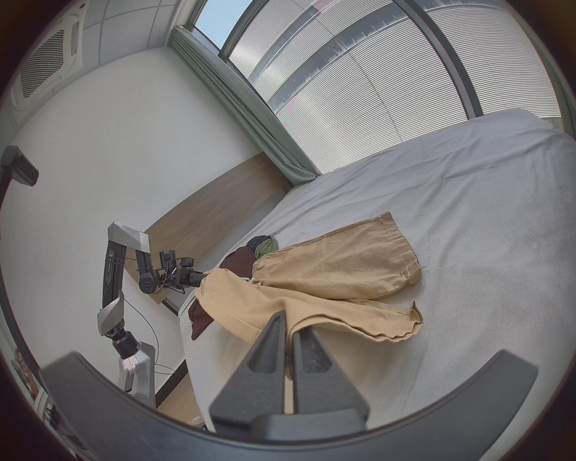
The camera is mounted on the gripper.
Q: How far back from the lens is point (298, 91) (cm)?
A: 98.1cm
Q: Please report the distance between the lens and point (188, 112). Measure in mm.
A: 1037mm
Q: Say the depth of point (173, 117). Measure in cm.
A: 95.3cm
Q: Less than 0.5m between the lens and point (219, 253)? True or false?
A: false
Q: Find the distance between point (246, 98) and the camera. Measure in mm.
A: 1070mm
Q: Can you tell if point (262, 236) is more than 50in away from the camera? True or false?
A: false
